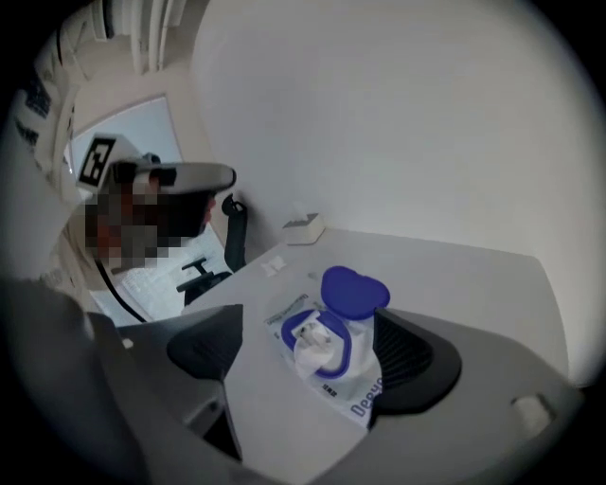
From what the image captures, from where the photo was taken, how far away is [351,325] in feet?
0.54

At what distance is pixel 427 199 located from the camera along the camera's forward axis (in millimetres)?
255

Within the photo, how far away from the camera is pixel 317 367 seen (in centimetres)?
13.5

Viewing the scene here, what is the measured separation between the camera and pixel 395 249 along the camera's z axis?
314 mm

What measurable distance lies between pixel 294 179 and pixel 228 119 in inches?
23.74

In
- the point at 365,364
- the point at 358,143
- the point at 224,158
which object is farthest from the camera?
the point at 224,158

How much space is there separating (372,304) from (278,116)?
0.60m

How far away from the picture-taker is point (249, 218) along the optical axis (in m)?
1.09

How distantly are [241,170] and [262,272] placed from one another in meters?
0.71

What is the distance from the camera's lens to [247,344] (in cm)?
21.2

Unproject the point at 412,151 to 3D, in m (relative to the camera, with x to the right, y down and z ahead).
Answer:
(0.220, -0.184, 0.228)

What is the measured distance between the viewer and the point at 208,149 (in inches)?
38.93

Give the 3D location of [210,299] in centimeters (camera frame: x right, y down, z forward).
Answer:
(-27.8, 17.4, 35.4)

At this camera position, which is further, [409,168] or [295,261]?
[295,261]

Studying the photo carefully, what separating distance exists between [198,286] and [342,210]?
83.9 centimetres

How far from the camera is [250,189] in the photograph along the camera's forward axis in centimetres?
83.8

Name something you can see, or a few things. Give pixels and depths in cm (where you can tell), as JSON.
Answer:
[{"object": "crumpled white wipe", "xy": [311, 349], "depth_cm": 15.2}, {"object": "pack", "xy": [347, 386]}]

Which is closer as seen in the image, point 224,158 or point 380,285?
point 380,285
